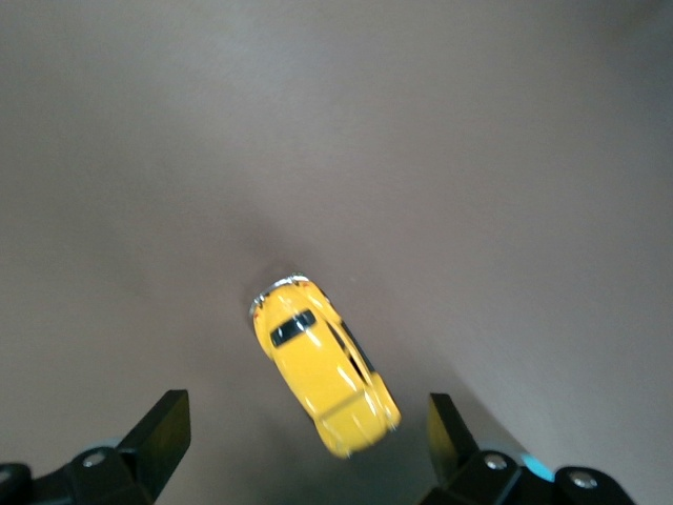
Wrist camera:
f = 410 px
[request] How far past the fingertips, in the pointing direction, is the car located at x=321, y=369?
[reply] roughly 5.3 cm
